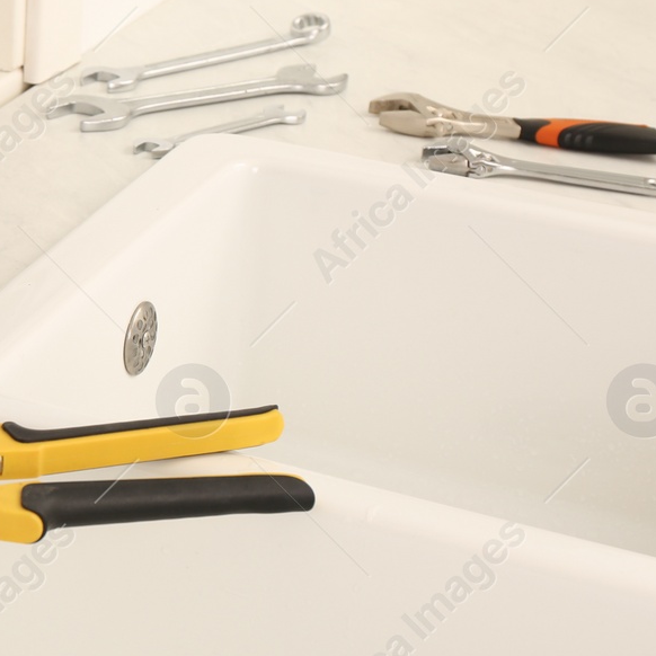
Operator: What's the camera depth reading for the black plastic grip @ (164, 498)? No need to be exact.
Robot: 1.0 m
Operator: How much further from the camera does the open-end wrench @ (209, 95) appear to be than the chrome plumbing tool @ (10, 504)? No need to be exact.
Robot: 0.5 m
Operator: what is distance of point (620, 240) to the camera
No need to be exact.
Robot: 1.3 m
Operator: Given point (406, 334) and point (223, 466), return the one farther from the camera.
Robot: point (406, 334)
